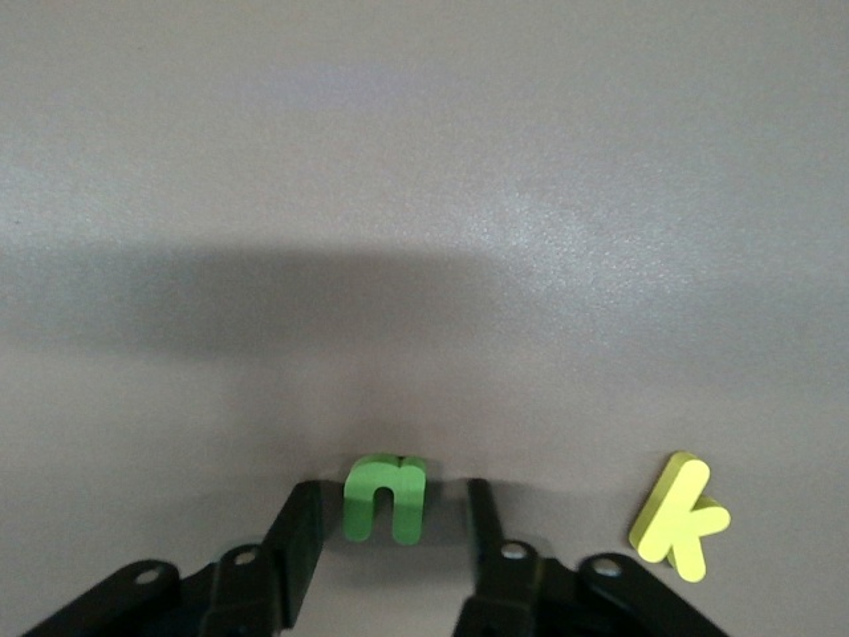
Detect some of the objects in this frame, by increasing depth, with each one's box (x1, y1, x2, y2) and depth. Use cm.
- green letter n: [344, 454, 426, 544], 14.7 cm
- yellow letter k: [629, 451, 731, 583], 14.8 cm

